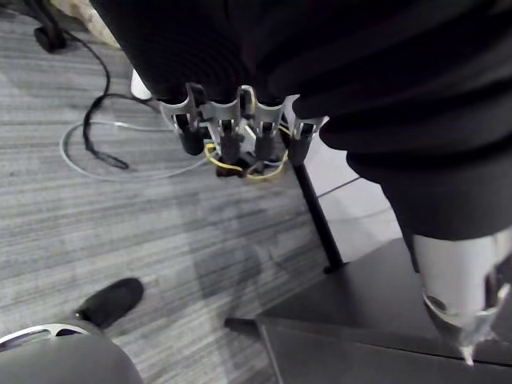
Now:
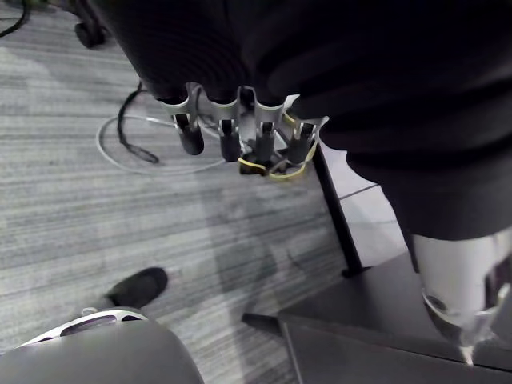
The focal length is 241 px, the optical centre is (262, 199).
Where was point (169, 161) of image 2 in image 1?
[140, 166]
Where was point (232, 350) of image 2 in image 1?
[215, 357]
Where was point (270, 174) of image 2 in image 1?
[248, 175]
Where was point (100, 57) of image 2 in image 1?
[62, 61]
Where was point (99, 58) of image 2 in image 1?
[61, 63]
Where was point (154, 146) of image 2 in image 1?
[124, 152]
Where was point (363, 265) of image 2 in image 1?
[343, 260]
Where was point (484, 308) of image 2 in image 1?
on the gripper
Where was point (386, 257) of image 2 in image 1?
[365, 251]
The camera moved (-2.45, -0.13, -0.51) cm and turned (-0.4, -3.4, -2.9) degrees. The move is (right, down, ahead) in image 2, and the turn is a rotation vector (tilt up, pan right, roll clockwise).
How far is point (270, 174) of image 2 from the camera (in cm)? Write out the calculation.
In image 1: (248, 175)
Lens distortion: small
Corrected for the turn = (248, 175) rotated by (0.4, 3.4, 2.9) degrees = (264, 173)
Shift in x = 264 - 270 = -6 px, too small to triangulate
Depth ≈ 81.4 cm
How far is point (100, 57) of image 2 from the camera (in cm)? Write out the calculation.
In image 1: (62, 61)
Lens distortion: small
Corrected for the turn = (62, 61) rotated by (0.4, 3.4, 2.9) degrees = (91, 56)
Shift in x = 91 - 100 = -9 px, too small to triangulate
Depth ≈ 68.7 cm
